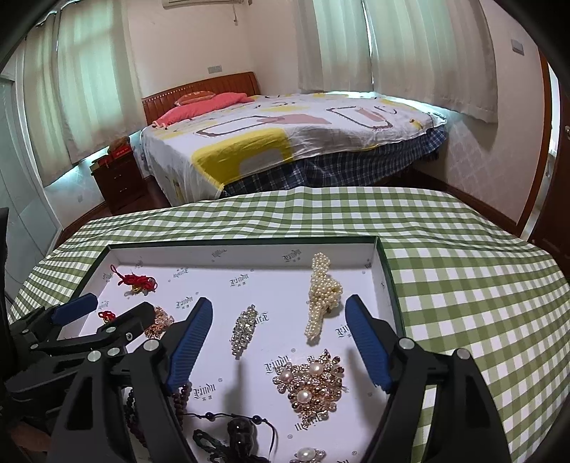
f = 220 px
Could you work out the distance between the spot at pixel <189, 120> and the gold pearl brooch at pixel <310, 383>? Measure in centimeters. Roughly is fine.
around 176 centimeters
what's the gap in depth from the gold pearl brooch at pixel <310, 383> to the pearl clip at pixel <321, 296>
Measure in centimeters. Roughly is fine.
around 4 centimeters
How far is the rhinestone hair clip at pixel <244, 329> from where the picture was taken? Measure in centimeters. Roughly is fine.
around 17 centimeters
